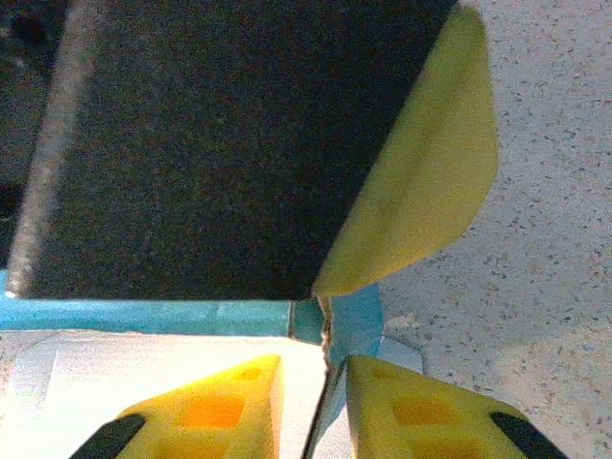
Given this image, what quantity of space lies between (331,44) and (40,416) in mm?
272

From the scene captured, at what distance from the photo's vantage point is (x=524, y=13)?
22.3 centimetres

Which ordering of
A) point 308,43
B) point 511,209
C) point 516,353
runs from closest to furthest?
1. point 308,43
2. point 516,353
3. point 511,209

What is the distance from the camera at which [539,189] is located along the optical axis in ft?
0.61

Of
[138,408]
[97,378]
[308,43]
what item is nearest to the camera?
[308,43]

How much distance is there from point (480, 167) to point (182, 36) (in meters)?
0.04

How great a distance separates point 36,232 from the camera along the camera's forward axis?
0.127ft

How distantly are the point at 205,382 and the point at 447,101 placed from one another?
0.07 m

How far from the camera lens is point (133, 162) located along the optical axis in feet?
0.12

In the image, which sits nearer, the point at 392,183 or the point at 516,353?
the point at 392,183

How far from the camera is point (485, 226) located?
188mm

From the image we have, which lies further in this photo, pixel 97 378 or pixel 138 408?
pixel 97 378

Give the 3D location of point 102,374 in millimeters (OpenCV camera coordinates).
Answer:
(-118, 84, 217)

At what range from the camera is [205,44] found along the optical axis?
35 mm

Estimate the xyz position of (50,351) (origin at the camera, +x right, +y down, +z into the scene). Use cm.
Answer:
(-15.8, 7.6, 23.2)

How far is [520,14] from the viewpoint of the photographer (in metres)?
0.22

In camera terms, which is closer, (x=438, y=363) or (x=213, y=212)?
(x=213, y=212)

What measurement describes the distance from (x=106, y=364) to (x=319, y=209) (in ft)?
0.75

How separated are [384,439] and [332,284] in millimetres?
29

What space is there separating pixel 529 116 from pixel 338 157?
206 mm

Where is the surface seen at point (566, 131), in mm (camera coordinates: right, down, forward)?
(135, -51, 193)

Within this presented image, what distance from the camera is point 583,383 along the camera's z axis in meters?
0.16

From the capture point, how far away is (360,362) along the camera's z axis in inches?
3.26
